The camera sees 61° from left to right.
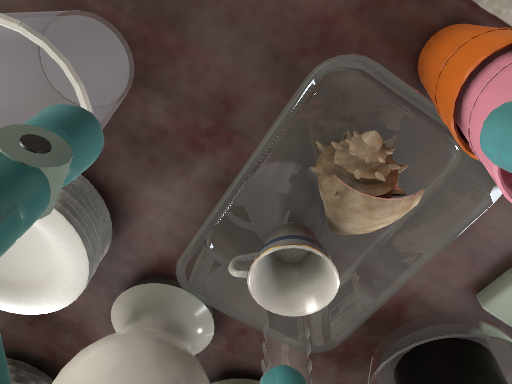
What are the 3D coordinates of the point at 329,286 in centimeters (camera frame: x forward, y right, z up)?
(38.8, 6.6, -8.4)

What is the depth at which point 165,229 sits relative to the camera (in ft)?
1.432

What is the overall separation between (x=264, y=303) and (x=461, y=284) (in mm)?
210

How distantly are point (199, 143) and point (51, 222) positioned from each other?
0.458ft

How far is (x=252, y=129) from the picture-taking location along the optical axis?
14.93 inches

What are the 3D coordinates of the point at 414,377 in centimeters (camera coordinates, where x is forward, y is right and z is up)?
(45.3, 16.5, -19.3)

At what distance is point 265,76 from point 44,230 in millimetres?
225

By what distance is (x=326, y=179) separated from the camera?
33.7 cm

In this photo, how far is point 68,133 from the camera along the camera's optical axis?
0.106 meters

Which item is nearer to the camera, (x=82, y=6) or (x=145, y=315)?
(x=82, y=6)

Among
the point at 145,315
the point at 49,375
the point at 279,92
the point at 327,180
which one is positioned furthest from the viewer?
the point at 49,375

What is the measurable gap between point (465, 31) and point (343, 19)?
8.7cm

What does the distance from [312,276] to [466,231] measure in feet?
0.503

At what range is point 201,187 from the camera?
41.0cm

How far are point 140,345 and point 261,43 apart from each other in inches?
10.58

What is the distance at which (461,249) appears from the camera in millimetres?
426

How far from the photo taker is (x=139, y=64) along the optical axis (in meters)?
0.358

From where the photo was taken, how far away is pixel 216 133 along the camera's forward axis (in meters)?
0.383

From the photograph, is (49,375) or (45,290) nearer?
(45,290)

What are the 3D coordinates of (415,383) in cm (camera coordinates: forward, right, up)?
(44.8, 16.4, -19.7)

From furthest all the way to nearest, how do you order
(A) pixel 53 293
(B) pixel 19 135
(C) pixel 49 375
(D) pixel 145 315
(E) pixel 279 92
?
(C) pixel 49 375
(D) pixel 145 315
(A) pixel 53 293
(E) pixel 279 92
(B) pixel 19 135

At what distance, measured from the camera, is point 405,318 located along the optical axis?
47.4cm

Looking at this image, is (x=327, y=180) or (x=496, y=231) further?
(x=496, y=231)
